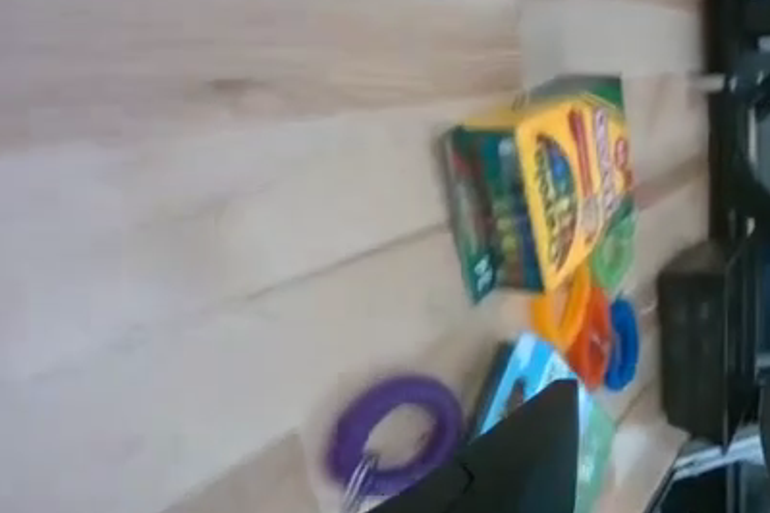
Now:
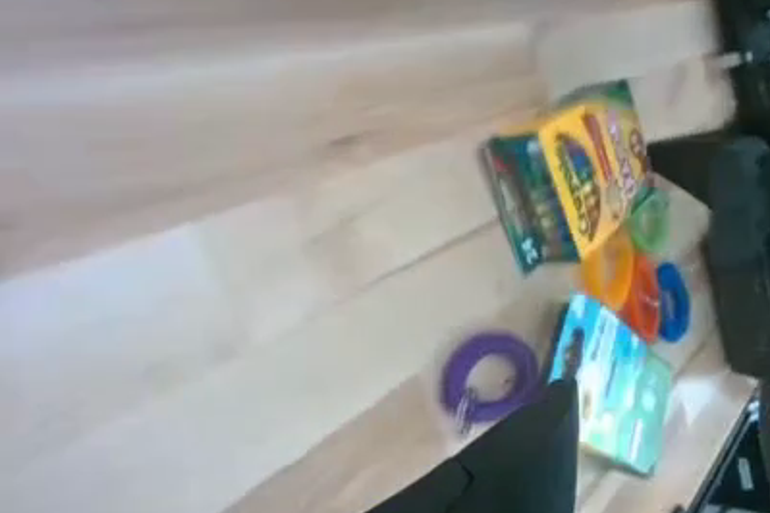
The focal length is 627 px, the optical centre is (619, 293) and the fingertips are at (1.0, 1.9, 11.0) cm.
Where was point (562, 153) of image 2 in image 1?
[541, 159]
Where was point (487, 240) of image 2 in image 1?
[421, 251]
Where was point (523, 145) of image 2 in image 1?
[495, 143]
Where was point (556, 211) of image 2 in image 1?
[523, 228]
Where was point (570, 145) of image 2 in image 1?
[551, 150]
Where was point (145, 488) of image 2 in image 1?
out of view
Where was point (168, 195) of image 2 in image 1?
out of view
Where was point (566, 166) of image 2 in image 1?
[543, 176]
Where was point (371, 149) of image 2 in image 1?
[277, 103]
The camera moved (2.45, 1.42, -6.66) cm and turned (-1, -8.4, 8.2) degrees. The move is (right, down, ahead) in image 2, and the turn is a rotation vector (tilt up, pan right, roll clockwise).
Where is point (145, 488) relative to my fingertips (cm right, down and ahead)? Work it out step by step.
In image 1: out of view, so can't triangulate
Estimated depth ≈ 17.9 cm
Right of the camera ≈ -13.7 cm
Down from the camera ≈ 5.7 cm
From the fingertips = (right, down, depth) − fingertips = (-13.7, 5.7, 17.9) − (1.0, 1.9, 11.0) = (-14.7, 3.8, 6.9) cm
Would the fingertips close on that exact spot? no
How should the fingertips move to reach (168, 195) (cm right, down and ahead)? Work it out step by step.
In image 1: out of view, so can't triangulate
Estimated depth ≈ 18.6 cm
Right of the camera ≈ -13.6 cm
Down from the camera ≈ -2.9 cm
From the fingertips = (right, down, depth) − fingertips = (-13.6, -2.9, 18.6) − (1.0, 1.9, 11.0) = (-14.6, -4.8, 7.6) cm
Would the fingertips close on that exact spot? no
